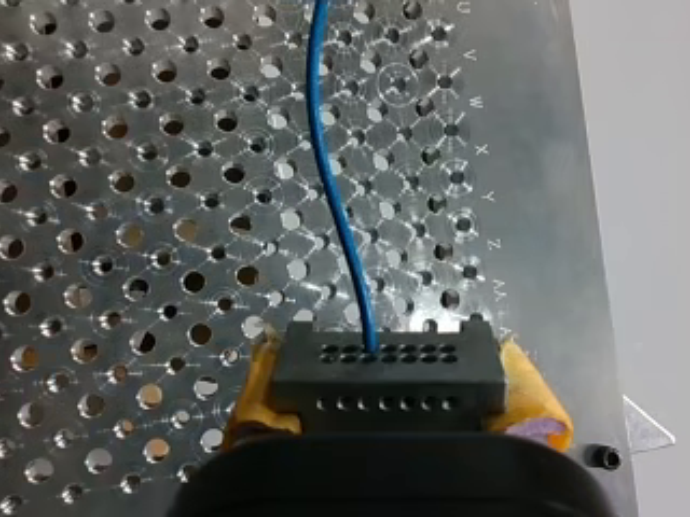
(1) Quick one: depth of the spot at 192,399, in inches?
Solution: Roughly 9.6 inches.
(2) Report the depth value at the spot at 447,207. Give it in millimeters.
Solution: I'd say 267 millimeters.
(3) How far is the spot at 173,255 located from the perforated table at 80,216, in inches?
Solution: Close to 1.4 inches.
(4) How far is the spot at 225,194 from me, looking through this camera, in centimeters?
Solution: The spot at 225,194 sits about 25.2 centimeters away.
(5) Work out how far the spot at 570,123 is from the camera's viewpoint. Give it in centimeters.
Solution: 27.9 centimeters from the camera.
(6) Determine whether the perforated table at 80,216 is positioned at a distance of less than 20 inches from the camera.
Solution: yes
